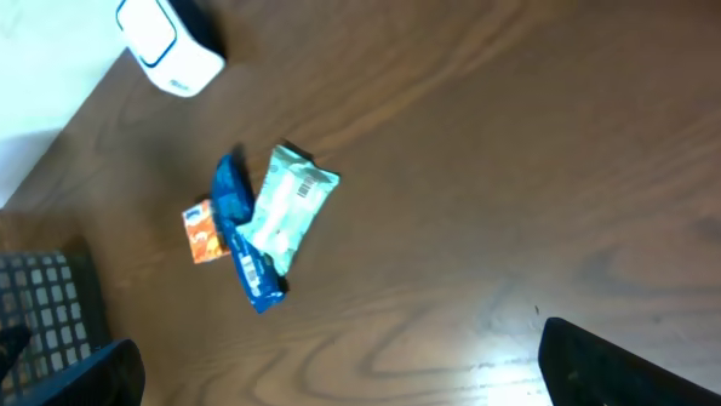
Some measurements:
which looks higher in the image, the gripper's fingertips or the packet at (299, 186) In the image, the packet at (299, 186) appears higher than the gripper's fingertips.
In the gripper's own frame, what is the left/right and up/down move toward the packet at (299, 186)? You'd move 3.4 cm to the left and 7.3 cm down.
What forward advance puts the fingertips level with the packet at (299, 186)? About 32.1 cm along the axis.
